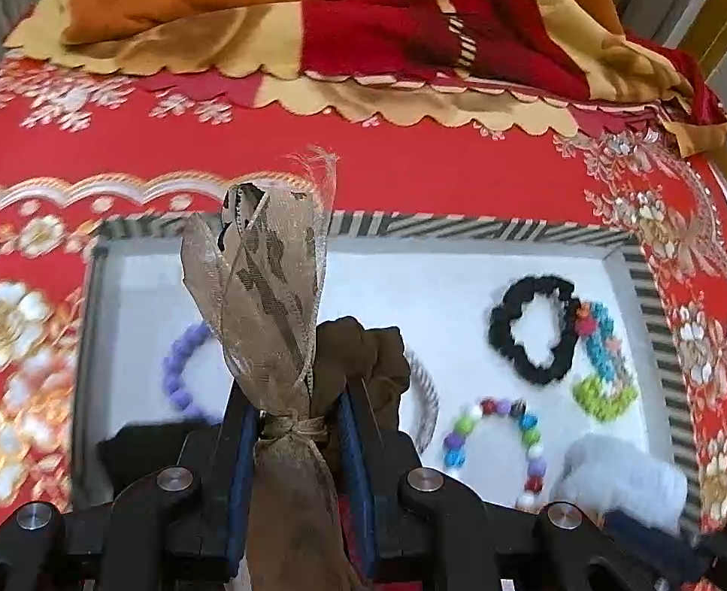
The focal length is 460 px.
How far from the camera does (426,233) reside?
25.2 centimetres

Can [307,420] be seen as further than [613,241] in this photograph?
No

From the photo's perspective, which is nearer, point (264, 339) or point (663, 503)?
point (264, 339)

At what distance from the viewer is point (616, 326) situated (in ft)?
0.936

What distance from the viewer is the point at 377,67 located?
0.329m

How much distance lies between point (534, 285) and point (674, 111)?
37.4cm

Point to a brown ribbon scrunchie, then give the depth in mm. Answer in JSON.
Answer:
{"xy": [271, 287], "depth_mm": 101}

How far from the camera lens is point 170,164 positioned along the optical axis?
0.267 m

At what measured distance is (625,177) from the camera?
14.23 inches

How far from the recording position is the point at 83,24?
0.276m

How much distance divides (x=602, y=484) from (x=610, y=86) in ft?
1.223

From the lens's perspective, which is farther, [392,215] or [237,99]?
[237,99]

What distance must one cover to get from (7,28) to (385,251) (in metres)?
0.674

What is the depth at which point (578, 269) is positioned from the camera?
0.971 ft

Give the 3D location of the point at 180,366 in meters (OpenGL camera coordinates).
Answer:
(-0.088, -0.035, -0.211)

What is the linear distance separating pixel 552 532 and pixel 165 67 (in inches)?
14.21

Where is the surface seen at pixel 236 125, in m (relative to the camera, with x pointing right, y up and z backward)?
(-0.083, 0.115, -0.289)

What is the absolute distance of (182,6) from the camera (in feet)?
0.971
